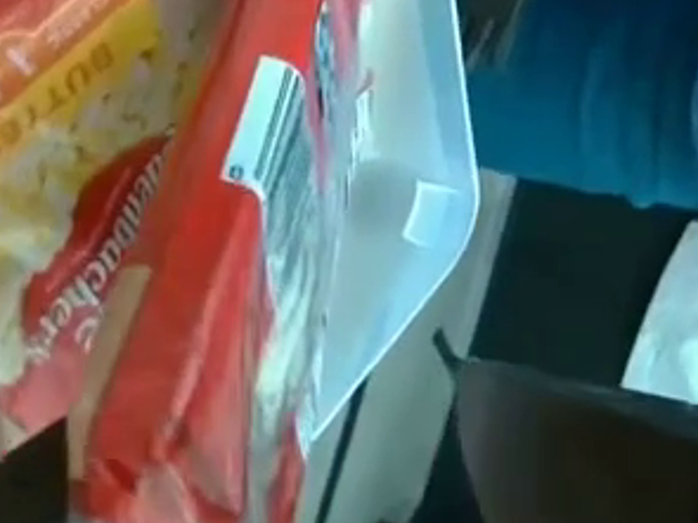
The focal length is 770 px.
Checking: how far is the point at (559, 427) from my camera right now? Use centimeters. About 8.5 centimeters.
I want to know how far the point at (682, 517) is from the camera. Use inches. I'd estimate 2.6 inches.
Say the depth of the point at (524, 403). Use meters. I'd say 0.093 meters.
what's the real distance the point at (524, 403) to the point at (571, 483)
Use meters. Roughly 0.013 meters.
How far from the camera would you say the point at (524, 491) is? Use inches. 3.7 inches or so.
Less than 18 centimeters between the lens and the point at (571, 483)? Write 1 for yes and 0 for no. 1
